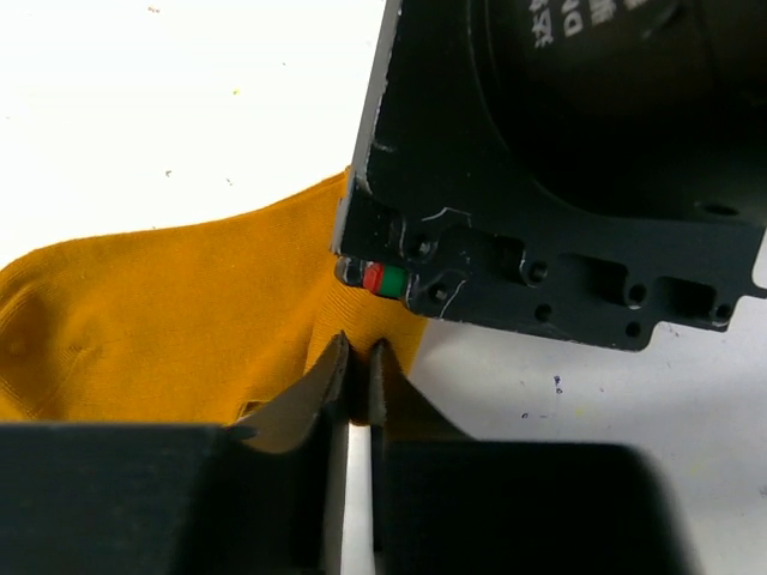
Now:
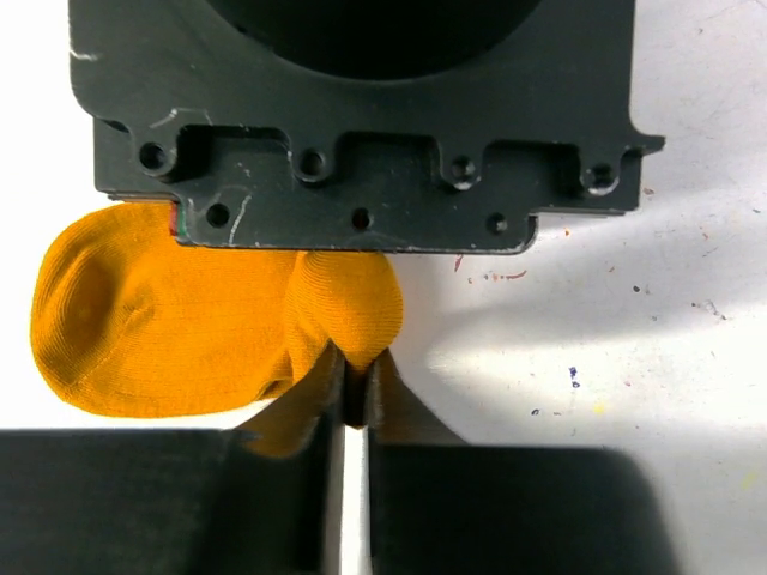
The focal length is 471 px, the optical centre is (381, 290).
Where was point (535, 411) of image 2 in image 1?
[524, 414]
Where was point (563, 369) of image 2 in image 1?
[549, 377]
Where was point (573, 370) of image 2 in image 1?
[557, 378]
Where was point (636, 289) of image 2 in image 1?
hidden
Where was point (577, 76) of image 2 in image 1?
moved
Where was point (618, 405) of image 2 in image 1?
[594, 408]
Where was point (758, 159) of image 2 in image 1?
hidden
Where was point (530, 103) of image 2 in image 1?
moved
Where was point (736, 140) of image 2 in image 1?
hidden
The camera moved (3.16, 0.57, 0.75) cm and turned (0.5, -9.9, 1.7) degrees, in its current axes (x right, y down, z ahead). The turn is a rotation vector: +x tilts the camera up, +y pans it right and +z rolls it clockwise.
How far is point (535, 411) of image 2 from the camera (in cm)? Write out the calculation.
Match in image 1: (524, 414)
Lens distortion: small
Corrected for the turn = (524, 414) rotated by (-0.5, 9.9, -1.7) degrees = (623, 422)
Disparity in x = 623 - 535 = 88 px
Pixels from centre = 623 - 381 = 242 px
Depth = (focal length * move right - pixels from centre * move ahead) / disparity = (471 * 3.16 - 242 * 0.75) / 88 = (1488.36 - 181.5) / 88 = 1306.86 / 88 = 14.9 cm
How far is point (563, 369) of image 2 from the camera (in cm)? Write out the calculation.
Match in image 1: (549, 377)
Lens distortion: small
Corrected for the turn = (549, 377) rotated by (-0.5, 9.9, -1.7) degrees = (651, 382)
Disparity in x = 651 - 563 = 88 px
Pixels from centre = 651 - 381 = 270 px
Depth = (focal length * move right - pixels from centre * move ahead) / disparity = (471 * 3.16 - 270 * 0.75) / 88 = (1488.36 - 202.5) / 88 = 1285.86 / 88 = 14.6 cm
